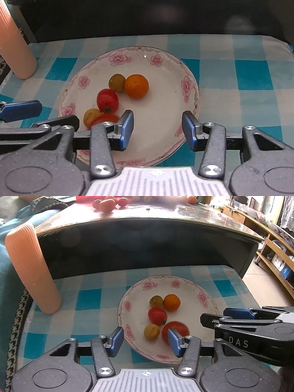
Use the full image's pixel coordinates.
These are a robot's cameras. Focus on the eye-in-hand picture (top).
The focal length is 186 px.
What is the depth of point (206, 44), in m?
0.299
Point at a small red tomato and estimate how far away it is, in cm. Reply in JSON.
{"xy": [107, 101], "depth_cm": 22.3}
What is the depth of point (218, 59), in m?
0.280
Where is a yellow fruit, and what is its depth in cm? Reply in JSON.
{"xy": [91, 116], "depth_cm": 21.4}
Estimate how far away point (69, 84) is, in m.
0.247
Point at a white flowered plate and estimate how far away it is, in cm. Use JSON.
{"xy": [181, 73], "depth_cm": 24.3}
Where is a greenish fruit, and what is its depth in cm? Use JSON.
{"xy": [117, 82], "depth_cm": 24.5}
